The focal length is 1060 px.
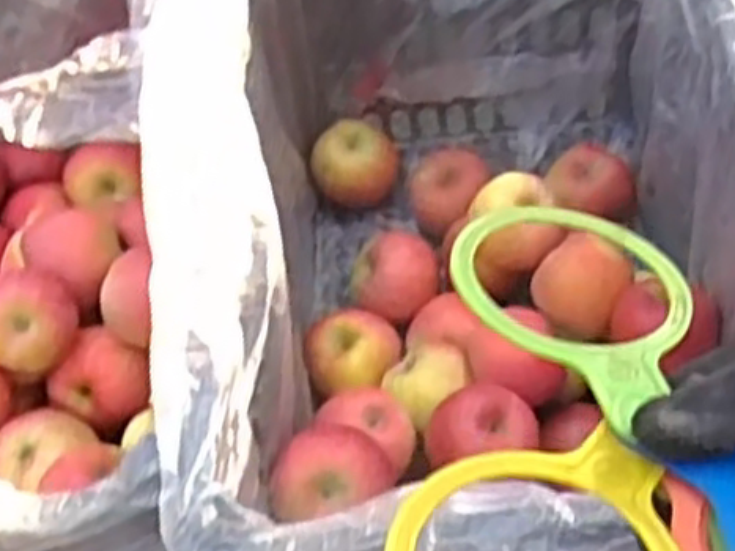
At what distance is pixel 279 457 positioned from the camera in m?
0.653

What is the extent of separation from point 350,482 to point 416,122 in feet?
1.328

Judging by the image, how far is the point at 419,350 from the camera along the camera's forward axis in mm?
764

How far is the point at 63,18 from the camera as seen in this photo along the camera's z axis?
0.831m

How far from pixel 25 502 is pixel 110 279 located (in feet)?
0.614

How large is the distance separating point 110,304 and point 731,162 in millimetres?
407

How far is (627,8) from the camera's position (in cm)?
82.6

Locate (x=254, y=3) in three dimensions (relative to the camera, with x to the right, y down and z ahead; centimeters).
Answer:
(-7.7, -19.4, 78.3)

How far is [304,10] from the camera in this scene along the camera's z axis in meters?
0.848

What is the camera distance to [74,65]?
0.679 m

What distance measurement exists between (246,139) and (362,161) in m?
0.231

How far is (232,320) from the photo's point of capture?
62.1cm

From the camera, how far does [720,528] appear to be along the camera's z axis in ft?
1.073

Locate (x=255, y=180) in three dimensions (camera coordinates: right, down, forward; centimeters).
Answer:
(-6.5, -5.7, 66.3)

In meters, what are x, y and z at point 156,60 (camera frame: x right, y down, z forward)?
(-0.129, -0.135, 0.695)

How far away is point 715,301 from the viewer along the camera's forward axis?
700 mm

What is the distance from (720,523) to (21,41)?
2.256 ft

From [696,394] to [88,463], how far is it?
0.425m
